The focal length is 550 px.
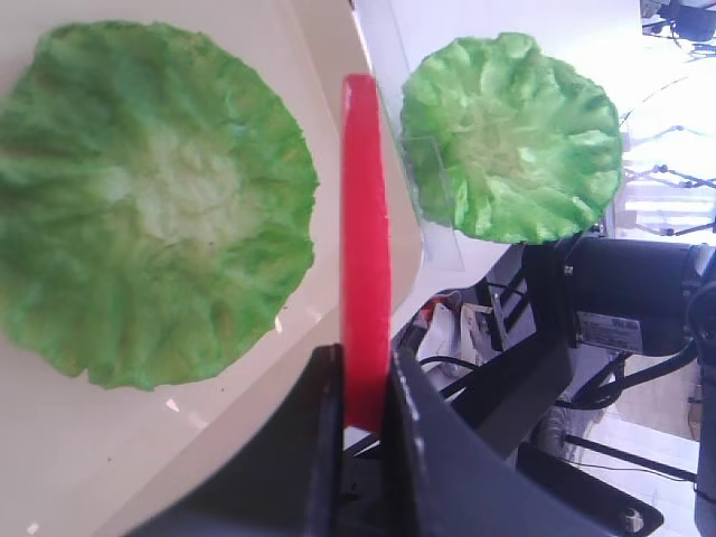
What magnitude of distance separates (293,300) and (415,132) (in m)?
0.11

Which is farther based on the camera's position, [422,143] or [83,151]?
[422,143]

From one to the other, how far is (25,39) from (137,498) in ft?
0.52

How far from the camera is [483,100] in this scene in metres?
0.28

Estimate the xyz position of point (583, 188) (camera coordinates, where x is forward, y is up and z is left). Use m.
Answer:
(0.275, 0.028, -0.112)

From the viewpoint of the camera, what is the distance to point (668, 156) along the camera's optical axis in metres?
2.60

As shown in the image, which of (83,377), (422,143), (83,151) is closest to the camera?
(83,151)

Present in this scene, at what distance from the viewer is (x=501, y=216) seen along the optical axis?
31.1 cm

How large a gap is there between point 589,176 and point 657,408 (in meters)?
3.85

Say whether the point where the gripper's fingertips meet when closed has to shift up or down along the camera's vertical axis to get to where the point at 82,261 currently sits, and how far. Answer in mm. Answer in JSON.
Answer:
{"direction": "up", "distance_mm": 23}

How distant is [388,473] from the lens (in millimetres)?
104

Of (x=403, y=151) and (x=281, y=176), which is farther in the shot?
(x=403, y=151)

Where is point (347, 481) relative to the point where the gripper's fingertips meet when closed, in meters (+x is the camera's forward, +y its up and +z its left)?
(0.372, -0.185, 0.012)

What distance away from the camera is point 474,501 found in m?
0.06

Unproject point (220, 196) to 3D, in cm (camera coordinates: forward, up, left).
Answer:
(19.3, 1.7, 4.9)

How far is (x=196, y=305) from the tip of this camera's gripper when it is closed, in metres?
0.09

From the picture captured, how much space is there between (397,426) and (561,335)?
1.388 ft

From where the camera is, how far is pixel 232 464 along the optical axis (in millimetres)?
74

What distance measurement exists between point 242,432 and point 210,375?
4.3 cm

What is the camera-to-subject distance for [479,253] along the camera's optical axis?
37.0cm

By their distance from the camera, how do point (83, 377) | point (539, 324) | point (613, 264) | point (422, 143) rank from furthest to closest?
point (539, 324)
point (613, 264)
point (422, 143)
point (83, 377)

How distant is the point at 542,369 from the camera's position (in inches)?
18.57

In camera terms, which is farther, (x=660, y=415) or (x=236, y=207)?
(x=660, y=415)

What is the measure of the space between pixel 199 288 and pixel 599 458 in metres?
3.11

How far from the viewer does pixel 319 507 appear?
0.07 meters

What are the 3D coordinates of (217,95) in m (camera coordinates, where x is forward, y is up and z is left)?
(0.189, 0.051, 0.049)

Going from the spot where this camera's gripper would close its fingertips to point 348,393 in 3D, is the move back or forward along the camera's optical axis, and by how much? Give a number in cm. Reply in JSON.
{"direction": "back", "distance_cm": 2.1}
